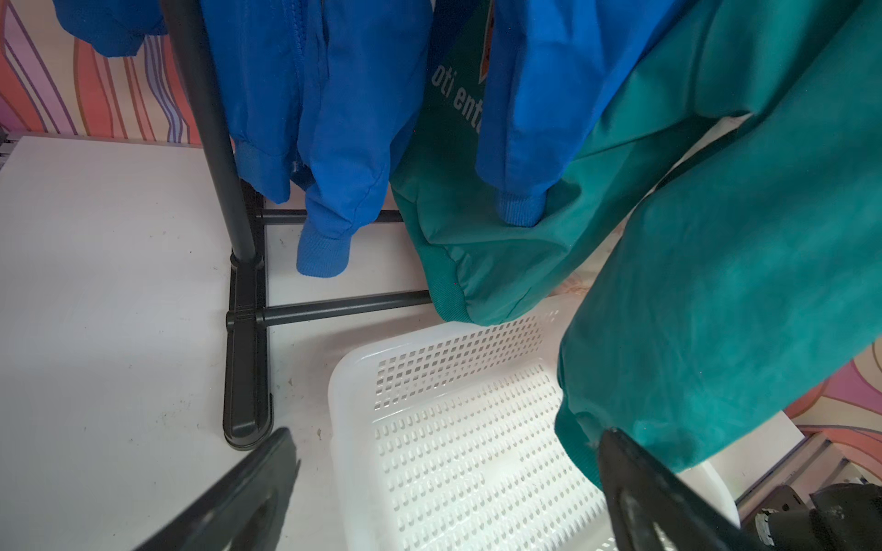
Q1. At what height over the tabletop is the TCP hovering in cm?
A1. 26.8

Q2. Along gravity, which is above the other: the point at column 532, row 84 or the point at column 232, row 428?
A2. point at column 532, row 84

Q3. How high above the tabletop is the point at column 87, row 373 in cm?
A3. 0.0

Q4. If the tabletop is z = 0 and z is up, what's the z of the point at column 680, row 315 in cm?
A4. 28.6

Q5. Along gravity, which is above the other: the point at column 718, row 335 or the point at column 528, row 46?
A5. point at column 528, row 46

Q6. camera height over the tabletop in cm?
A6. 36.8

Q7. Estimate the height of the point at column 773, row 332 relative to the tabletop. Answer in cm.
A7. 30.5

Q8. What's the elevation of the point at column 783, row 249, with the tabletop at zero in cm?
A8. 32.8

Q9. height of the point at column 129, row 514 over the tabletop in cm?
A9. 0.0

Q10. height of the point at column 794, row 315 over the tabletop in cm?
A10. 31.4

